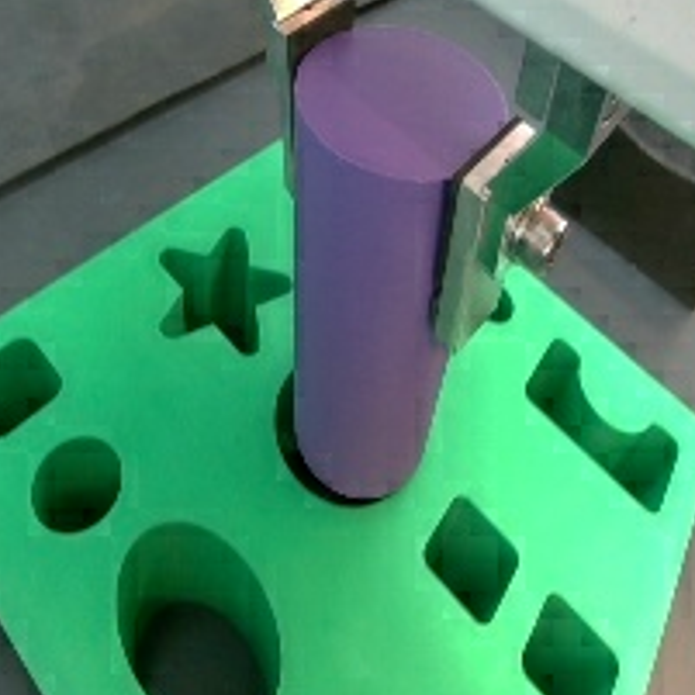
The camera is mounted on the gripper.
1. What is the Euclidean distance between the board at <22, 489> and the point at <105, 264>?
79 millimetres
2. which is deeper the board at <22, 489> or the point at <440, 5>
The point at <440, 5>
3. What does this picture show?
A metal gripper holds an upright purple cylinder at a round hole in a green board that has cutouts of various shapes.
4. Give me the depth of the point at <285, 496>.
184 millimetres
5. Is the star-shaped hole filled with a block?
No, it's empty.
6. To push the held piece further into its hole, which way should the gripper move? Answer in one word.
Down
